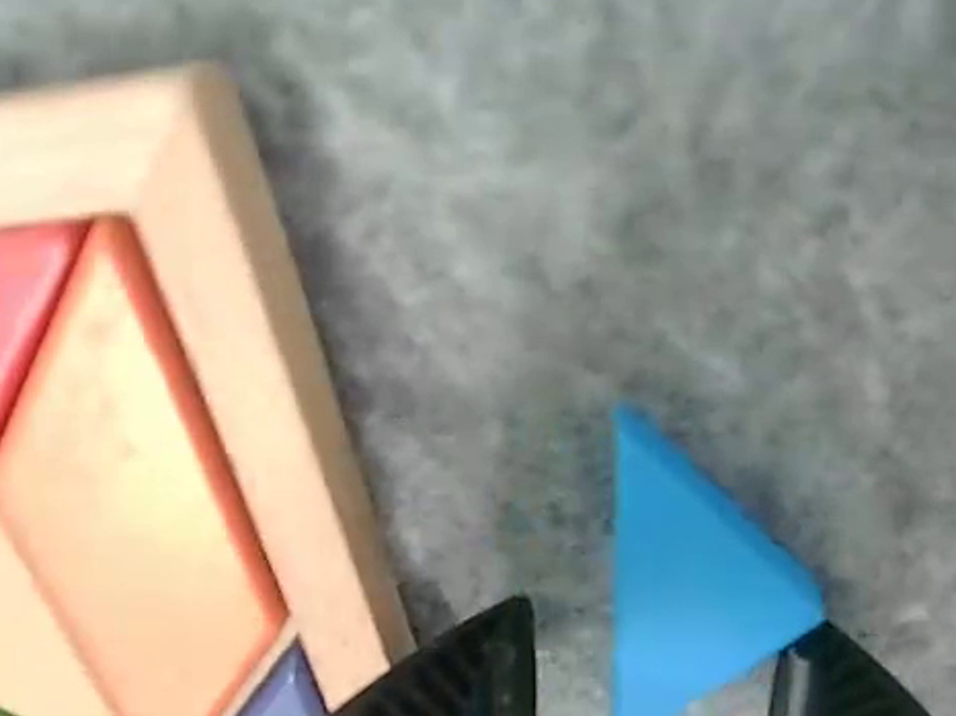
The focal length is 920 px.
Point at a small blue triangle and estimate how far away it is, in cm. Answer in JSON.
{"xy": [694, 579], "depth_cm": 11.1}
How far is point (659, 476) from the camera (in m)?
0.104
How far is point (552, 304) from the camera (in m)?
0.099
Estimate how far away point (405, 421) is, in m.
0.107
